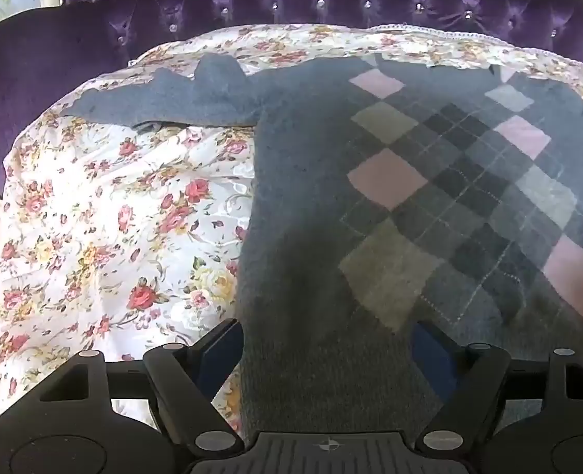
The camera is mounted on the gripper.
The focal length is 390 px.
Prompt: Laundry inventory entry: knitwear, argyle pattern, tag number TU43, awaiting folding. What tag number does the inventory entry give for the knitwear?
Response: The tag number for the knitwear is TU43.

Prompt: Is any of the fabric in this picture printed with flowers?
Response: Yes, the pale fabric on the left has a floral print.

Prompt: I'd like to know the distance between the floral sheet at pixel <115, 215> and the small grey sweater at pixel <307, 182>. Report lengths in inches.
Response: 7.2 in

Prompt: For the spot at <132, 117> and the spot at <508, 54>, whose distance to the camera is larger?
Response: the spot at <508, 54>

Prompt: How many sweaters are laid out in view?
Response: One sweater.

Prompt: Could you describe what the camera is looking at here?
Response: A dark grey knitted garment with a diamond pattern is spread out on a white fabric covered in pink, red and yellow flowers. A purple tufted surface runs along the top edge, and black gripper parts show at the bottom.

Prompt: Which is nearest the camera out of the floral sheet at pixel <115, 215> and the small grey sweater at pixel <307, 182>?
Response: the small grey sweater

